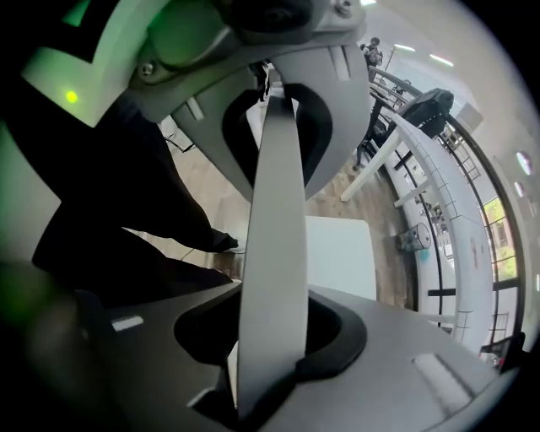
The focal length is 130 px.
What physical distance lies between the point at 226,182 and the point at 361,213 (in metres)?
1.187

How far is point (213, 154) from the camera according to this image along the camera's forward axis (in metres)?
0.069

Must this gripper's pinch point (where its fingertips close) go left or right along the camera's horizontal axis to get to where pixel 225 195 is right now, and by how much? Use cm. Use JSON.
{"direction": "left", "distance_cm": 34.8}

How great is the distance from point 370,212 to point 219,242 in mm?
1220

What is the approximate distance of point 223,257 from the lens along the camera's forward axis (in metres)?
0.801

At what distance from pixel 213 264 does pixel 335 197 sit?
3.537 feet

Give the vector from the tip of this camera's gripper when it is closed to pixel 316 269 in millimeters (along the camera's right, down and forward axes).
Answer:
(174, 129, 318)

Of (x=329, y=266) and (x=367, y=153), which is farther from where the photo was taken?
(x=367, y=153)

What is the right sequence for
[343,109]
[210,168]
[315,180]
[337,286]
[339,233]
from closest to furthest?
[343,109] → [315,180] → [337,286] → [339,233] → [210,168]

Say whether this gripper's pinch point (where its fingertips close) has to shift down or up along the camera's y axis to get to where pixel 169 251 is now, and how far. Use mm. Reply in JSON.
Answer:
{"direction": "down", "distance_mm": 198}

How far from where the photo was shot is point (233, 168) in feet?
0.253

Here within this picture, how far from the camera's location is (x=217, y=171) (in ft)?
3.508

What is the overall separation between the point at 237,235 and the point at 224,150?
83.8 cm

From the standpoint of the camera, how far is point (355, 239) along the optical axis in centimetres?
45.9

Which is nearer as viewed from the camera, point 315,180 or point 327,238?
point 315,180

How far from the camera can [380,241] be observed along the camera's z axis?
2.860 ft

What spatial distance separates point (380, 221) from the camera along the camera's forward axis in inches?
36.94

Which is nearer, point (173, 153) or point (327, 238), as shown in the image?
point (327, 238)

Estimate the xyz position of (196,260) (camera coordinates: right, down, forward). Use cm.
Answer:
(-51.1, 28.7, 78.7)

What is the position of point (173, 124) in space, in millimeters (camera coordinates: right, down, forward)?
(-1405, -1374, 1328)

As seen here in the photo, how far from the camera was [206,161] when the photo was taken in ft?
3.679

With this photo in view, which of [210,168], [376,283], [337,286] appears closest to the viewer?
[337,286]

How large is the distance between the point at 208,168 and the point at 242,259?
0.891 m

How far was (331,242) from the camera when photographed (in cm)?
45.8

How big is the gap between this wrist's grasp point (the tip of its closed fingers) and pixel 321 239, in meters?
0.412

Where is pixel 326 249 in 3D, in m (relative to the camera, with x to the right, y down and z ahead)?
(0.214, 0.115, 0.449)

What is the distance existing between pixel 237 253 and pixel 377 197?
136.2 centimetres
